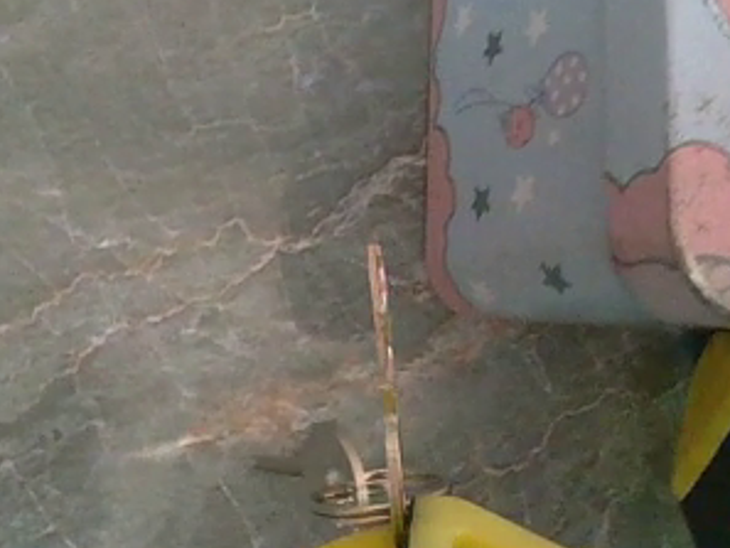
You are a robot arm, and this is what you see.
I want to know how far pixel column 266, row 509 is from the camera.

18.5 centimeters

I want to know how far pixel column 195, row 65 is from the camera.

18.4 centimeters

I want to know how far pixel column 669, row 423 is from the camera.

23.1 centimeters

